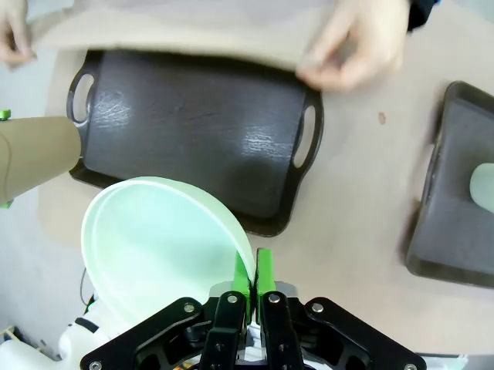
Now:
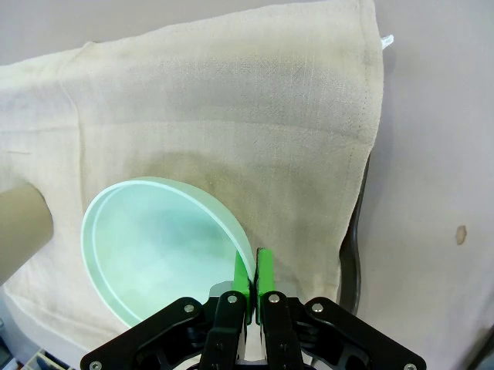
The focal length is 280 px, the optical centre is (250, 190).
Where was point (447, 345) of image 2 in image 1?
[390, 207]
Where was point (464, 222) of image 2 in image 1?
[382, 111]
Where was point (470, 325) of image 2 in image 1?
[404, 192]
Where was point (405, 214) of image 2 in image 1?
[348, 101]
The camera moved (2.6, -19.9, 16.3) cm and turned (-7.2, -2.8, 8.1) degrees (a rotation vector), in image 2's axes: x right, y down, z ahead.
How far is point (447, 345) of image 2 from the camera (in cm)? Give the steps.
In image 1: (390, 207)
Lens distortion: too large to triangulate
Estimated depth ≈ 19.0 cm
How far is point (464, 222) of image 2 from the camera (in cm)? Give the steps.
In image 1: (382, 111)
Lens distortion: too large to triangulate
Estimated depth ≈ 15.7 cm
